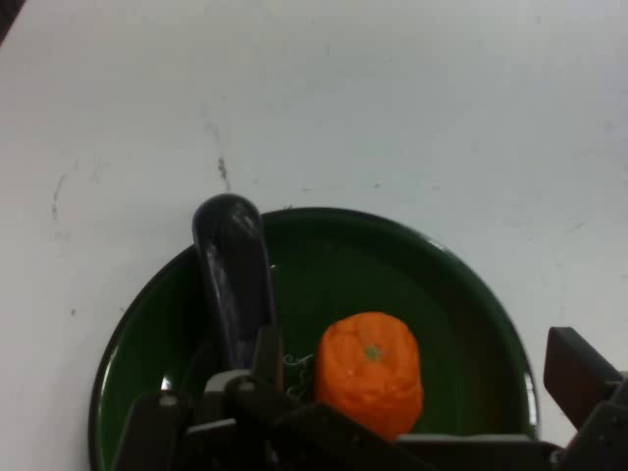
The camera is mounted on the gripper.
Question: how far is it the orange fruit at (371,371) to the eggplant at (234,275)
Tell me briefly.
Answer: The distance from the orange fruit at (371,371) to the eggplant at (234,275) is 8.5 centimetres.

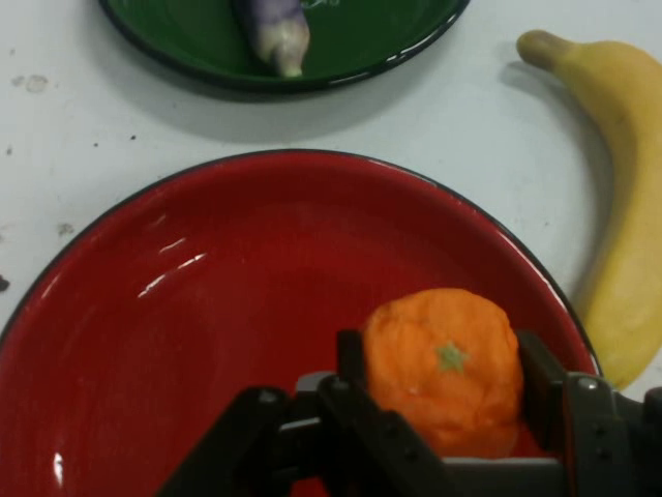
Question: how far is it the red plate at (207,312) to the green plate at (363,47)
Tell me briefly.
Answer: The distance from the red plate at (207,312) to the green plate at (363,47) is 17.3 centimetres.

